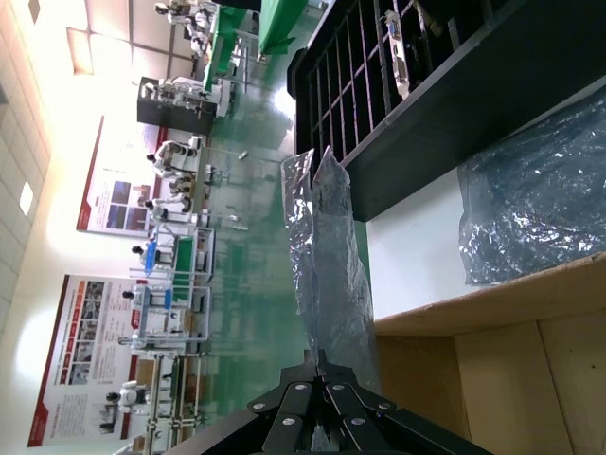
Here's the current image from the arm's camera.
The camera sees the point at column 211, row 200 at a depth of 7.1 m.
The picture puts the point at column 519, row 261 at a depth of 0.4 m.
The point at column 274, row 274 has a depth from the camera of 3.5 m.
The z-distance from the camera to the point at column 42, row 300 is 6.1 m.
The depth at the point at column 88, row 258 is 6.5 m.
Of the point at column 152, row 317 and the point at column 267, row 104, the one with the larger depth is the point at column 152, row 317.
